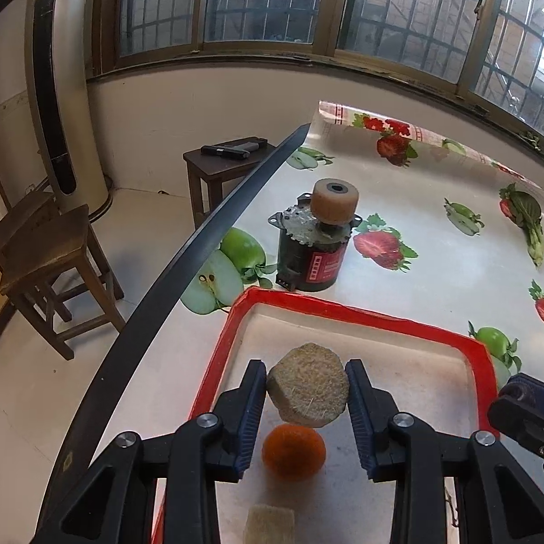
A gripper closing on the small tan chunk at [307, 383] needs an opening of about 30 millimeters.
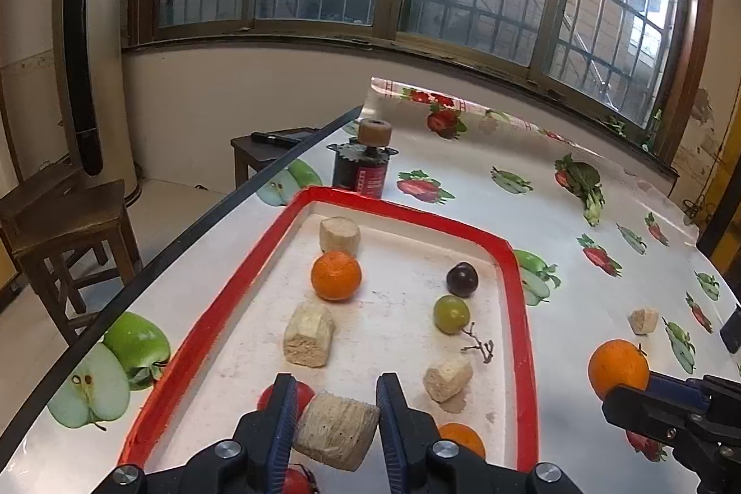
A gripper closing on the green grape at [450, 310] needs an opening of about 27 millimeters.
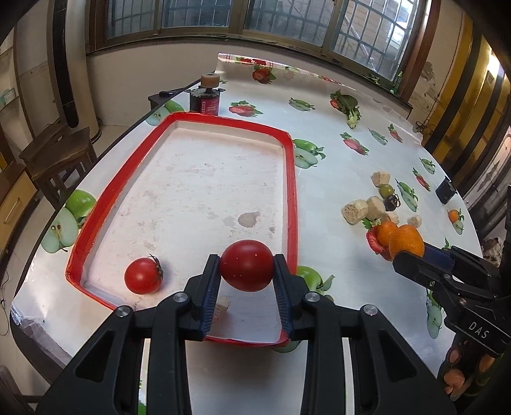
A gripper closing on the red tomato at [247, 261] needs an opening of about 31 millimeters.
